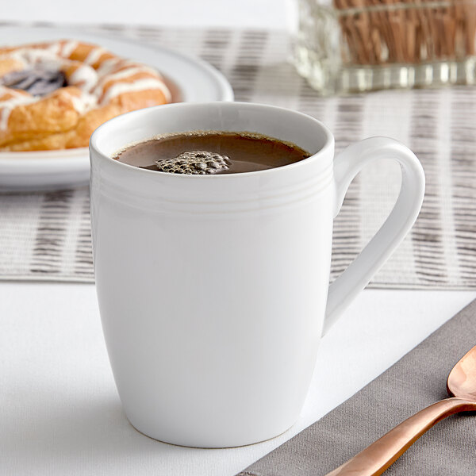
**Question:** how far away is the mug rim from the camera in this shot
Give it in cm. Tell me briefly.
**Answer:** The distance from the camera to the mug rim is 38.2 centimetres.

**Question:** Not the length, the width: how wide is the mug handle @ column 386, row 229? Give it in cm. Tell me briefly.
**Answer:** Side to side, the width of the mug handle @ column 386, row 229 is about 2.8 centimetres.

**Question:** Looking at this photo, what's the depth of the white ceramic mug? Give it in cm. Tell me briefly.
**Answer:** The camera is separated from the white ceramic mug by 39.5 centimetres.

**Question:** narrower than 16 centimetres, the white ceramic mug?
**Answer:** Yep.

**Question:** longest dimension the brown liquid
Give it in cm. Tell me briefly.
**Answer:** End to end, the brown liquid spans about 7.0 centimetres.

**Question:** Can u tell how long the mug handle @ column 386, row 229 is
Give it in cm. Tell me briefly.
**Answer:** The object referred to as the mug handle @ column 386, row 229 is roughly 7.4 centimetres long.

